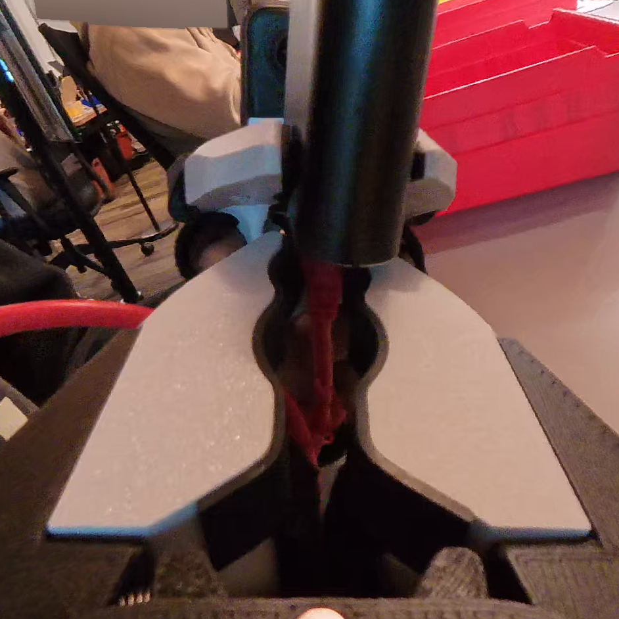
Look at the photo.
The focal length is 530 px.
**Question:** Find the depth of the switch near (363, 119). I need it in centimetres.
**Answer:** about 9.0 centimetres

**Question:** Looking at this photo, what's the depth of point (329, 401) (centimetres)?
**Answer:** about 15.1 centimetres

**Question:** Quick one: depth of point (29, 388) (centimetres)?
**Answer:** about 34.2 centimetres

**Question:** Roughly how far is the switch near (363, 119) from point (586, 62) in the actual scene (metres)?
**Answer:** about 0.345 metres

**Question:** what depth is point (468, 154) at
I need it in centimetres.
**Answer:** about 40.0 centimetres

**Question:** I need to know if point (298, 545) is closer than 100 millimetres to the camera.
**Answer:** no

